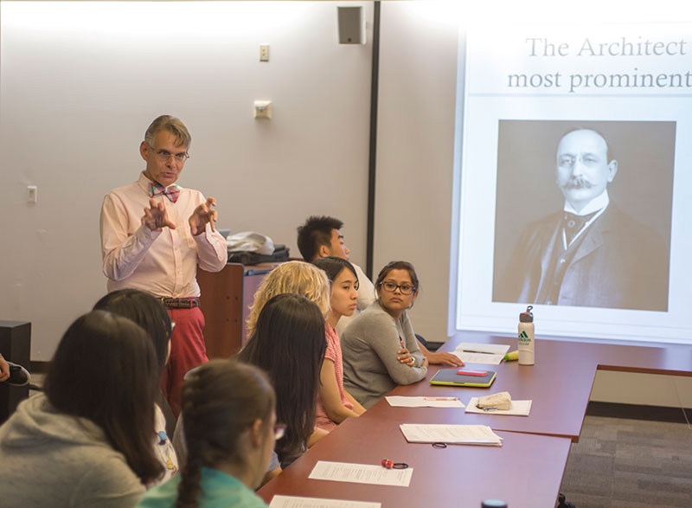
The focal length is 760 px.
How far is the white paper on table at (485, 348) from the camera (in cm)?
387.7
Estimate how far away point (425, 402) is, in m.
2.70
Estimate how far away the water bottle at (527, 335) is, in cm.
348.6
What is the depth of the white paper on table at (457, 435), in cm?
225.4
